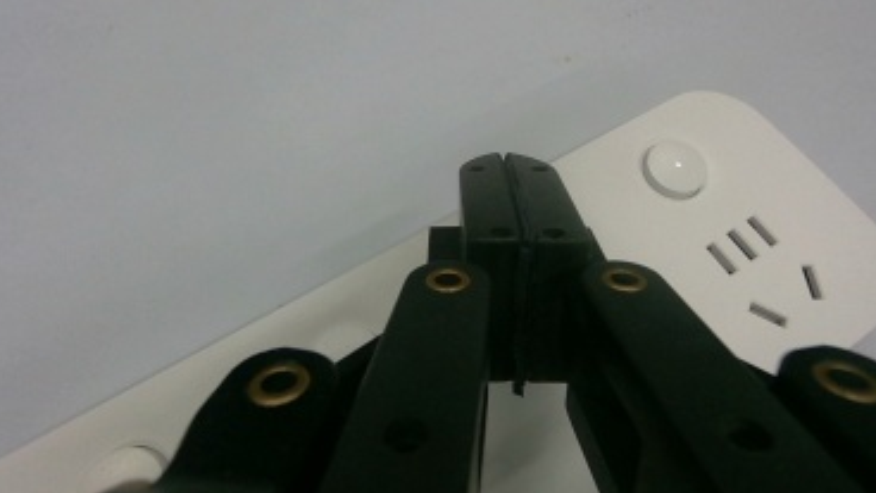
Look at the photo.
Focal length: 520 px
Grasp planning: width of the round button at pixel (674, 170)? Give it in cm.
Roughly 1.6 centimeters
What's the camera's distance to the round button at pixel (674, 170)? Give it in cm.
Roughly 12.4 centimeters
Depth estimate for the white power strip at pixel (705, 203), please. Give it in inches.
Roughly 4.8 inches
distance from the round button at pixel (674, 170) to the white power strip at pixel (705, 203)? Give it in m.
Roughly 0.011 meters
